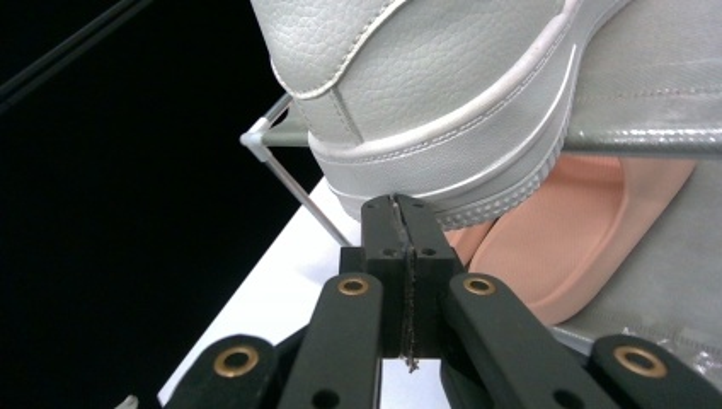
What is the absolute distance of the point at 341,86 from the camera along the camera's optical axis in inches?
4.16

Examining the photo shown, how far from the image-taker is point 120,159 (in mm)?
936

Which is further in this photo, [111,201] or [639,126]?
[111,201]

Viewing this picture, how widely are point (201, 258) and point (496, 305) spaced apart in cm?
116.2

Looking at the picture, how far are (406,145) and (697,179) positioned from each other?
0.290 metres

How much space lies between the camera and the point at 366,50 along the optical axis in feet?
0.310

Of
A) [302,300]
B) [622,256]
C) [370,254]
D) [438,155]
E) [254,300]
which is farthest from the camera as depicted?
[254,300]

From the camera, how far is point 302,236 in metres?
0.514

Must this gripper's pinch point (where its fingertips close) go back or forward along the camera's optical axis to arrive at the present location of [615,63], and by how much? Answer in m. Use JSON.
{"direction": "forward", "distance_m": 0.026}

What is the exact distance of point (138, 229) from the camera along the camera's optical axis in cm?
99.1

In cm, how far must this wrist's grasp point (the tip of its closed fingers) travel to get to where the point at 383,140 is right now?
2.7

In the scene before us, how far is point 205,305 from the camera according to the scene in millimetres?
1127

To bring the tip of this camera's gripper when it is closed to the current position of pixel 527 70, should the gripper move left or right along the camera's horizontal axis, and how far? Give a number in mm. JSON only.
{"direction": "right", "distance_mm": 33}

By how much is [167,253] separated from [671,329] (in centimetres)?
110.3

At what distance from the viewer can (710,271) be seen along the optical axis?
23.5cm

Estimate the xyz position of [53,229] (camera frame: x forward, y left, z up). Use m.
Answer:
(0.875, 0.731, -0.060)

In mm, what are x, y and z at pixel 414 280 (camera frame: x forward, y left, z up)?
(80, -12, -17)

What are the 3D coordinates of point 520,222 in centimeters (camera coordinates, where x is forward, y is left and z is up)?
(29.8, -12.9, -1.5)

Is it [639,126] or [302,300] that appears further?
[302,300]

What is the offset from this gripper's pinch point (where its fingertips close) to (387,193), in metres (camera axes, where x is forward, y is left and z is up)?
(0.025, -0.001, 0.010)

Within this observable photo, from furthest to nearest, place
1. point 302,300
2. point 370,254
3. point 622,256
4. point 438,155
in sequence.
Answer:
1. point 302,300
2. point 622,256
3. point 438,155
4. point 370,254

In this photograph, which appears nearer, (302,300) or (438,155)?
(438,155)

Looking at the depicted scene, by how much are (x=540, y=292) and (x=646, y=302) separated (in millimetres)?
67

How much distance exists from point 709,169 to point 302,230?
0.427m

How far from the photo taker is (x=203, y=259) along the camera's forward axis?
110.9 cm

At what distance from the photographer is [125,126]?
3.054 feet

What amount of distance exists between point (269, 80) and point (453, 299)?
118.9 centimetres
